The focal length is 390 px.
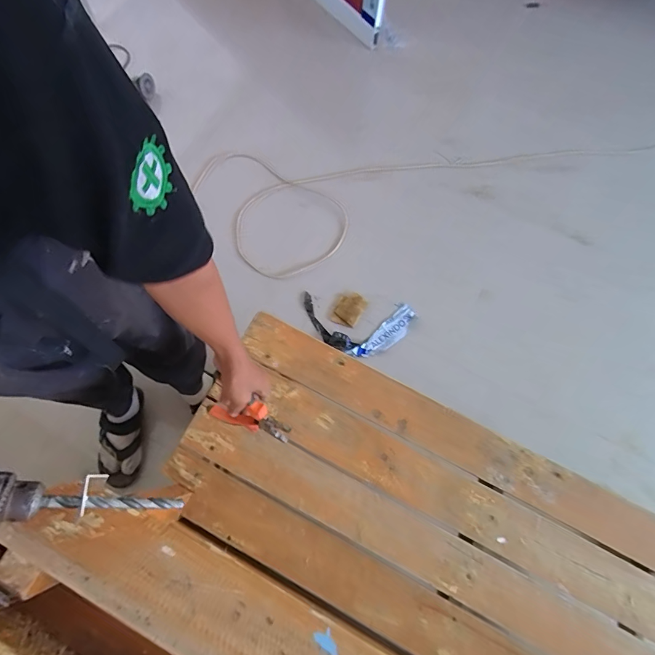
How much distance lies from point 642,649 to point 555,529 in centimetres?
20.9

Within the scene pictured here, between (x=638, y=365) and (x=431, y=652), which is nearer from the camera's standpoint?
(x=431, y=652)

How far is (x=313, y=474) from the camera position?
70.0cm

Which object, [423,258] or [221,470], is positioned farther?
[423,258]

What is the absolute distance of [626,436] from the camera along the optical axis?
114.9 cm

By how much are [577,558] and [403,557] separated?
30.4 cm

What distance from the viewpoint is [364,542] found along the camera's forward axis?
2.195 ft

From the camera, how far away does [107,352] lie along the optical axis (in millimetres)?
602

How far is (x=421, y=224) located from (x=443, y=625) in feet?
3.778

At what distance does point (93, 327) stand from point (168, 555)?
343 mm

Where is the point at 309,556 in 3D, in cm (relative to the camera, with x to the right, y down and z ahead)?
(-3.0, 38.9, 66.5)

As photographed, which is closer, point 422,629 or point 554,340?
point 422,629

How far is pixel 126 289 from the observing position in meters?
0.598

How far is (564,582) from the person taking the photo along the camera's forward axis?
26.15 inches

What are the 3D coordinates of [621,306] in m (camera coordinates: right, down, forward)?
(0.955, -0.069, 1.269)

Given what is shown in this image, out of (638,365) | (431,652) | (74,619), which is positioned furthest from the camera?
(638,365)

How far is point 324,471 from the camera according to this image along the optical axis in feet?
2.303

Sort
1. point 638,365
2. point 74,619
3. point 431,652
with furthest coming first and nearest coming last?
point 638,365 → point 431,652 → point 74,619

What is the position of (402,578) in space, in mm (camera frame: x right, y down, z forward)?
(126, 420, 653)

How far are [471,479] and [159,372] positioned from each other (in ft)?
2.479

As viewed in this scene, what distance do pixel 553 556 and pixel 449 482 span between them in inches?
8.19

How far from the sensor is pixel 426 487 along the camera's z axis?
27.68 inches

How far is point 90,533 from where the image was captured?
0.362 meters
